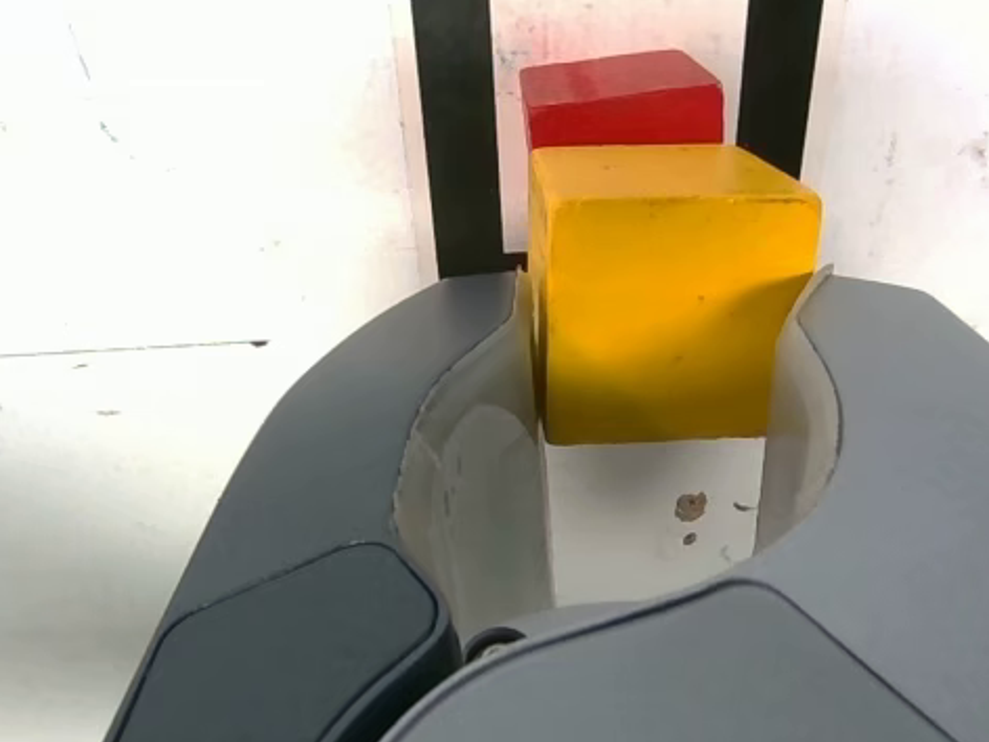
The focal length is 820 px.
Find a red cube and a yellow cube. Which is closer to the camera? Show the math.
Red cube: pixel (642, 95), depth ~ 16.3 cm
Yellow cube: pixel (669, 252), depth ~ 11.2 cm
Compare the depths: 11.2 < 16.3
Answer: yellow cube
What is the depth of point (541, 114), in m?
0.164
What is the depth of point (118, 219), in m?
0.210
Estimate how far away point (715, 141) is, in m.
0.167
